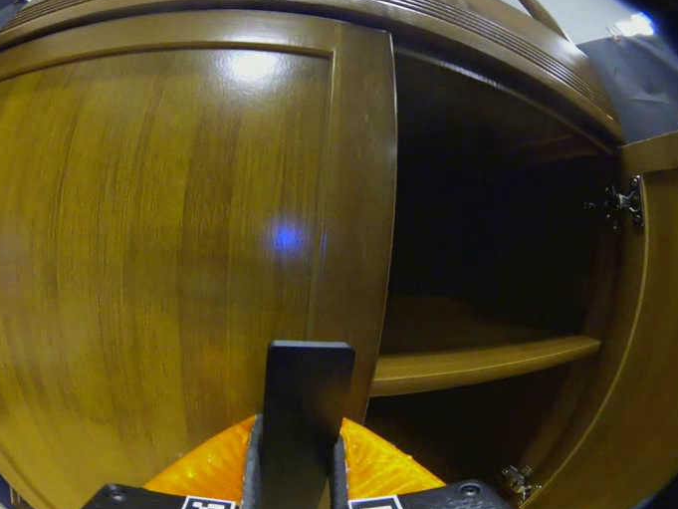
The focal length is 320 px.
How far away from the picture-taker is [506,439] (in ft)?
0.973

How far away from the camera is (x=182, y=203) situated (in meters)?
0.111

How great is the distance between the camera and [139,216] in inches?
4.19

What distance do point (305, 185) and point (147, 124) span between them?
0.240 ft

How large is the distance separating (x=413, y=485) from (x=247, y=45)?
202 mm

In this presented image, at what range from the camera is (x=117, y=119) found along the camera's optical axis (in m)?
0.099

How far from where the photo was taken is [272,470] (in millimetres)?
96

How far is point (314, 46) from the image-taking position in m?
0.120

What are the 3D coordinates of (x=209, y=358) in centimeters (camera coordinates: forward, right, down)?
(11.8, -5.3, 4.9)

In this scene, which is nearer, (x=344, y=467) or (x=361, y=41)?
(x=344, y=467)

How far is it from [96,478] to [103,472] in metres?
0.014

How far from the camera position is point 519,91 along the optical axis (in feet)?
0.560

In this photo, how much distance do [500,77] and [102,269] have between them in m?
0.259

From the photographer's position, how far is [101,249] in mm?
102

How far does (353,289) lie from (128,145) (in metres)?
0.117

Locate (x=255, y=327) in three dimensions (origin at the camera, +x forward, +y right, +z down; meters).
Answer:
(0.122, -0.034, 0.033)

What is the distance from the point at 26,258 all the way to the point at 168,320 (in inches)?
3.13

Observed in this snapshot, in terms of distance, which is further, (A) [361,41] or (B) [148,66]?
(A) [361,41]

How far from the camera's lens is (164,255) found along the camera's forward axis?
111mm

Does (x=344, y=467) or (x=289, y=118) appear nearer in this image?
(x=344, y=467)

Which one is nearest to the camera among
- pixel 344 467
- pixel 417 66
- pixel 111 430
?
pixel 344 467

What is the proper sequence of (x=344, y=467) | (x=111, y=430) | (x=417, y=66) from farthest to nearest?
1. (x=417, y=66)
2. (x=111, y=430)
3. (x=344, y=467)

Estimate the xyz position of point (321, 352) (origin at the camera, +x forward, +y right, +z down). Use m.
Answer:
(0.101, -0.005, 0.037)
